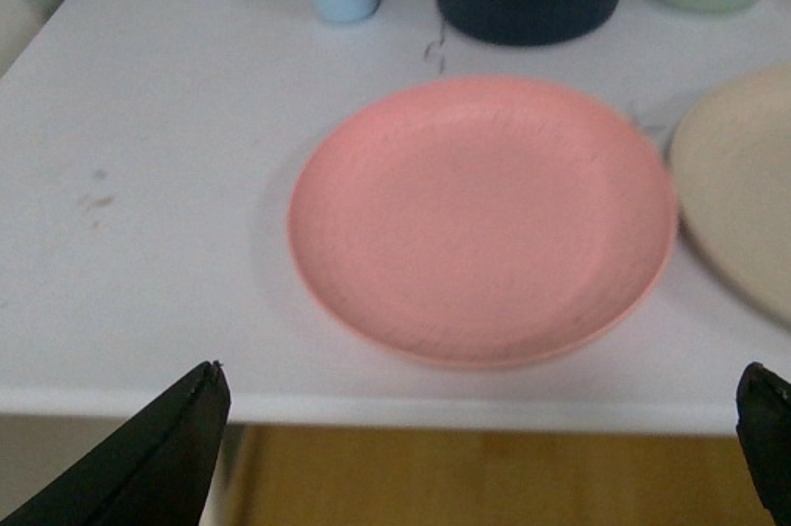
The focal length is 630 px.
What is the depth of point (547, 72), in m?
0.498
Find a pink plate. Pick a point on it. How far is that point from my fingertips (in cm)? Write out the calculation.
Where the fingertips would meet: pixel (466, 368), depth ≈ 10.2 cm
Pink plate: pixel (483, 219), depth ≈ 40.6 cm
Forward = object depth - fingertip depth = 40.6 - 10.2 = 30.4 cm
Right of the fingertips ≈ 3.8 cm
Down from the fingertips ≈ -3.2 cm
Straight-line distance = sqrt(forward^2 + right^2 + down^2) = sqrt(30.4^2 + 3.8^2 + (-3.2)^2) = 30.8 cm
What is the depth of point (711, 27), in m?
0.511
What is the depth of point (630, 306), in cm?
30.8
